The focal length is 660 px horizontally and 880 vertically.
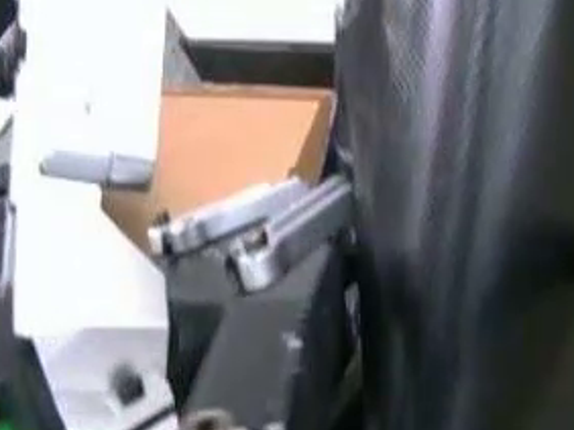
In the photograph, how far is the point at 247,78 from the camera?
34.89 inches

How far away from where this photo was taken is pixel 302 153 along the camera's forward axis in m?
0.69

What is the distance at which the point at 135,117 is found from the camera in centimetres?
17.3

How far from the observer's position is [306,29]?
2.487ft

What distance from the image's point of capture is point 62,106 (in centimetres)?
17.2

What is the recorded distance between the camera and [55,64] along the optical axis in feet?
0.57

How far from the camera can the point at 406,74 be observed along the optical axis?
0.12m

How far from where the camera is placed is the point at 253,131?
0.74 meters

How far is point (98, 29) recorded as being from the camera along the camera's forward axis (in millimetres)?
174

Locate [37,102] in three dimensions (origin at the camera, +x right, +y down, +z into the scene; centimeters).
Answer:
(-5.8, -1.9, 17.2)
